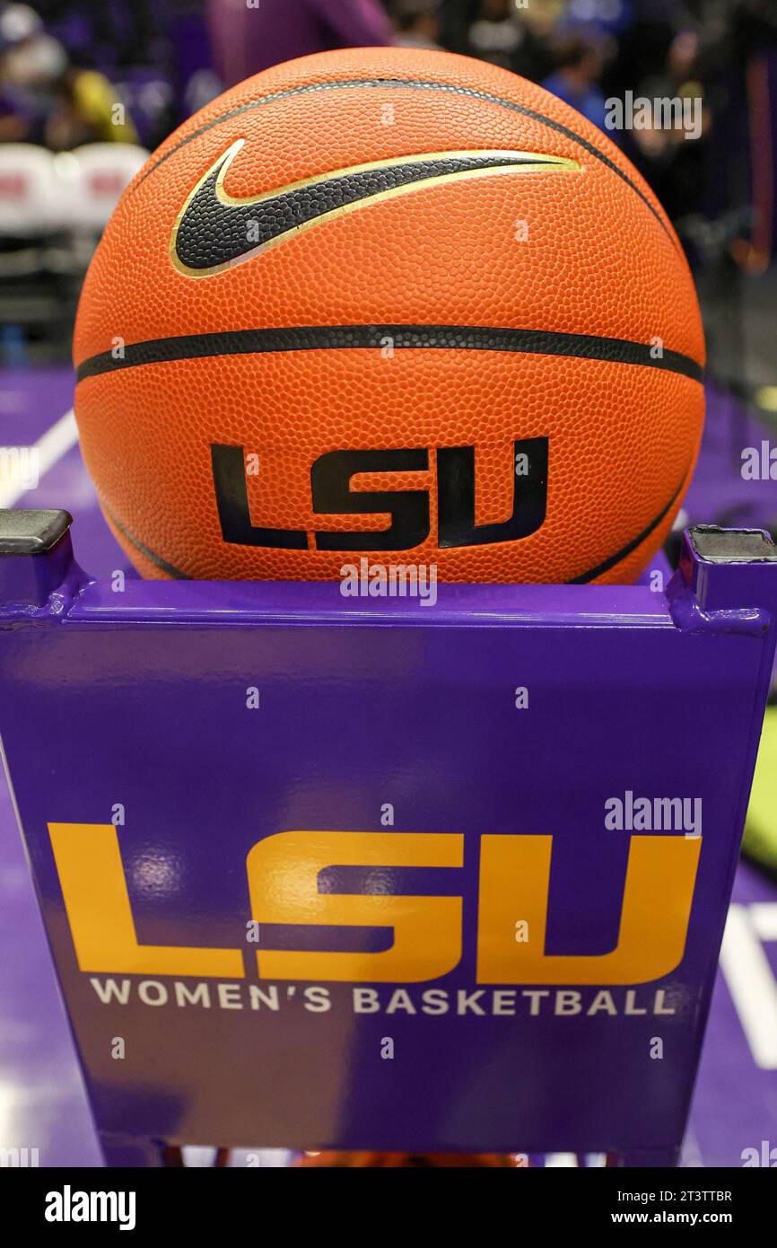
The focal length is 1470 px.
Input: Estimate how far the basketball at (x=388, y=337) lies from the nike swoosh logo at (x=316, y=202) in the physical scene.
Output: Approximately 54 millimeters.
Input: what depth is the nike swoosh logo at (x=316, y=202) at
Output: Approximately 509 millimeters.
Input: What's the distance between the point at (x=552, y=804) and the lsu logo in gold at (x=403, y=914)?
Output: Approximately 73 millimeters.
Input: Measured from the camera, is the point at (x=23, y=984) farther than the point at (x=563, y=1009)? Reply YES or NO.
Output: YES.
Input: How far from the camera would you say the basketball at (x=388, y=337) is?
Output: Approximately 503 millimeters.
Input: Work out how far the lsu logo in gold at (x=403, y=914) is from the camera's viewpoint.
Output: Approximately 545 millimeters.
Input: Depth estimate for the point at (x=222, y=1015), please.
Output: Approximately 574 millimeters.
